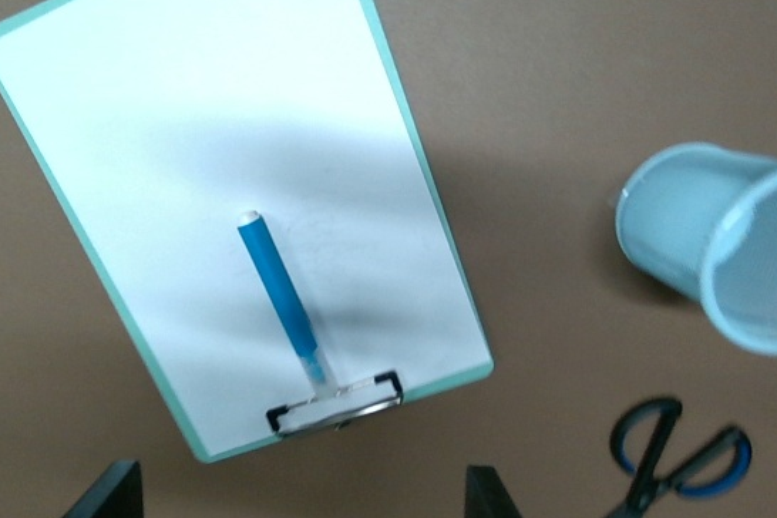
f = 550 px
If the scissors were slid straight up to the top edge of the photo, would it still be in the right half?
yes

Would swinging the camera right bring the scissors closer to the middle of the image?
yes

